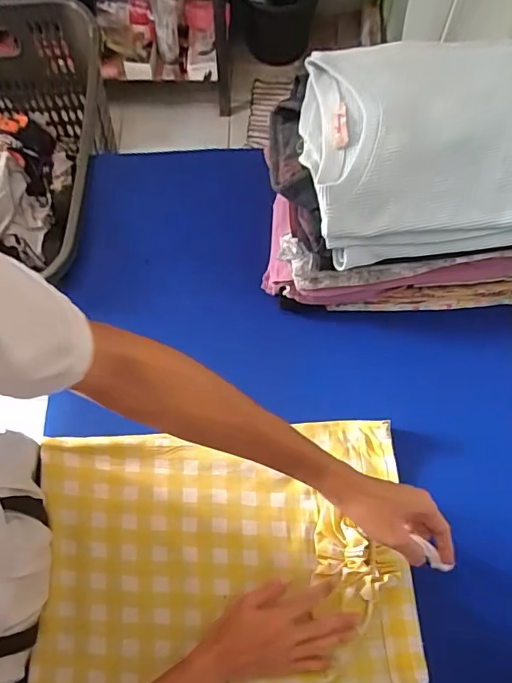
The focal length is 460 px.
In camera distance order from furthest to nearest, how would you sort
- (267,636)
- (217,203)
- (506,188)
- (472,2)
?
(472,2)
(217,203)
(506,188)
(267,636)

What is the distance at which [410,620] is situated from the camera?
0.489 m

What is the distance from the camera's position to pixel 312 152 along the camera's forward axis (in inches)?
23.99

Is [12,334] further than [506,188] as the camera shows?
No

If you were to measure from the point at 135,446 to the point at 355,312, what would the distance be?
36.8cm

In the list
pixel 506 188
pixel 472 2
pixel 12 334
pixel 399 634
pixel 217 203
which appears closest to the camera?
pixel 12 334

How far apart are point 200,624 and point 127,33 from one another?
202.5cm

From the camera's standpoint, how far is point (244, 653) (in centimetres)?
42.3

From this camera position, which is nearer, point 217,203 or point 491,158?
point 491,158

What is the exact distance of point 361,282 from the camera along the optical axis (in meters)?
0.658

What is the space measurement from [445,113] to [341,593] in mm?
547

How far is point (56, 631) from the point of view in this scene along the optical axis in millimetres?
473

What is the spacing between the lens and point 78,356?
33.2cm

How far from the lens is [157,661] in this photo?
468 mm

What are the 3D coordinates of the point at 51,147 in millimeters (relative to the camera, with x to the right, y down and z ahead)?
(-418, -358, 1078)

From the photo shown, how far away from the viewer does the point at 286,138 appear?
2.112 feet

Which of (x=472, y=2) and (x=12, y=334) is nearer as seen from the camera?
(x=12, y=334)

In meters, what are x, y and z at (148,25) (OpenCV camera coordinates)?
(-0.371, -0.993, 1.922)

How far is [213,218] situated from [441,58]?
0.353 meters

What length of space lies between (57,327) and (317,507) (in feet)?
1.250

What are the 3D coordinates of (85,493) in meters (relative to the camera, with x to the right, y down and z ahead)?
(-0.221, 0.203, 0.563)

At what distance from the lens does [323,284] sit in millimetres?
662

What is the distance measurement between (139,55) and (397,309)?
1552mm
